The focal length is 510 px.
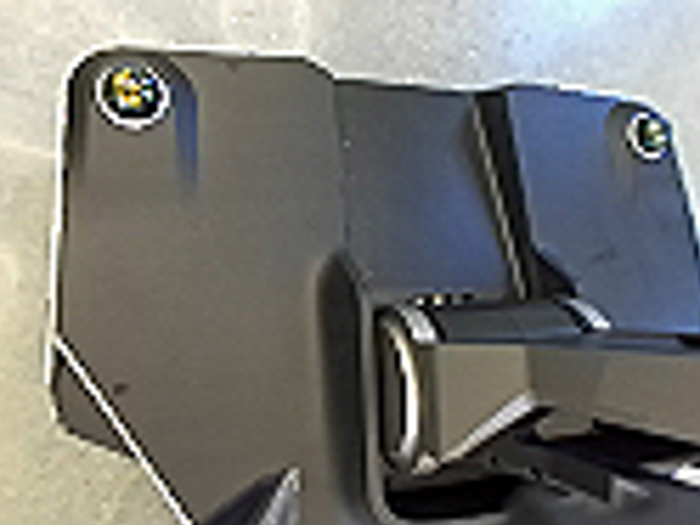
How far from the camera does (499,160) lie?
55.3cm

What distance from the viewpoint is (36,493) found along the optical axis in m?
0.65

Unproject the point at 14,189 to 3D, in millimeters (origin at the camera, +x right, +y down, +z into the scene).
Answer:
(-431, -95, 673)

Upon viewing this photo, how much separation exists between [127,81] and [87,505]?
0.54m

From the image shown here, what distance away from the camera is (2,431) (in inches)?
25.31

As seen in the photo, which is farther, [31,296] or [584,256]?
[31,296]

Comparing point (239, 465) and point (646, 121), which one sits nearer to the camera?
point (239, 465)

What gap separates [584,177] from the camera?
0.55 m

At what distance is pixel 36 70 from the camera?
695 mm

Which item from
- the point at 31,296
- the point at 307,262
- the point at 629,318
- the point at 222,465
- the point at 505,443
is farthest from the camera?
the point at 31,296

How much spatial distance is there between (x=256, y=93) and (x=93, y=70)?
0.13m

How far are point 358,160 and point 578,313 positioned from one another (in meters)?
0.25

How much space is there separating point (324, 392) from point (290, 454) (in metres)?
0.05

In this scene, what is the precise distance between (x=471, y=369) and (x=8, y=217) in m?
0.64

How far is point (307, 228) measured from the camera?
0.44 meters

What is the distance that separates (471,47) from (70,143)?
2.318ft

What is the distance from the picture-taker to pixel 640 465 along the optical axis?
0.835 ft

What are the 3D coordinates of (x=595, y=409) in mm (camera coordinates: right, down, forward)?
(114, 68, 234)

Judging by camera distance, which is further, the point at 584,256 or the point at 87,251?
the point at 584,256

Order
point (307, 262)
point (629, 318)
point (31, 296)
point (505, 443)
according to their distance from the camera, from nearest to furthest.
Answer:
1. point (505, 443)
2. point (307, 262)
3. point (629, 318)
4. point (31, 296)

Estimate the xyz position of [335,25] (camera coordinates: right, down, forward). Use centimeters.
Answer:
(-2.2, -38.2, 82.6)

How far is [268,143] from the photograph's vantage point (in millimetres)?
450

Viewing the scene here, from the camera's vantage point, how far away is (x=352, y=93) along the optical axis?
21.37 inches
